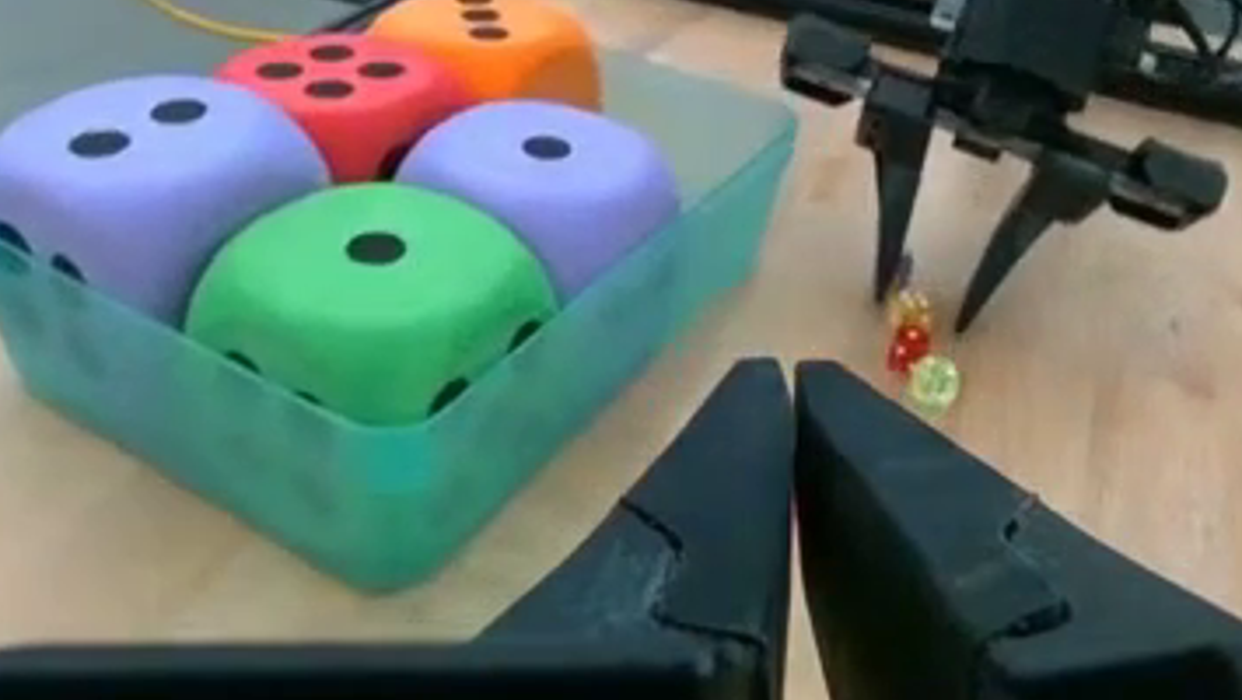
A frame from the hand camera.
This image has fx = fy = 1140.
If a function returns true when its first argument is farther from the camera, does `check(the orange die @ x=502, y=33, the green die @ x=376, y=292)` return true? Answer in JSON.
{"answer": "yes"}
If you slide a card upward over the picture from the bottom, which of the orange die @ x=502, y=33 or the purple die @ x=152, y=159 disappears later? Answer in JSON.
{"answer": "the orange die"}
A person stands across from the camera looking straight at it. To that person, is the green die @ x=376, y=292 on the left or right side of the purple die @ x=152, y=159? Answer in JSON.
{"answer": "left"}
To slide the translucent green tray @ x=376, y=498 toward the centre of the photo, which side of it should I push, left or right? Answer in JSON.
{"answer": "left"}
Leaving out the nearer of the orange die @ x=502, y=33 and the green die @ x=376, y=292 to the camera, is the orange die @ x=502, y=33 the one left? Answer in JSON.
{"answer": "yes"}
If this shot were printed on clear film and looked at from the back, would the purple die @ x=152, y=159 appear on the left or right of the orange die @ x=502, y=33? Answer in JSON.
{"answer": "right"}
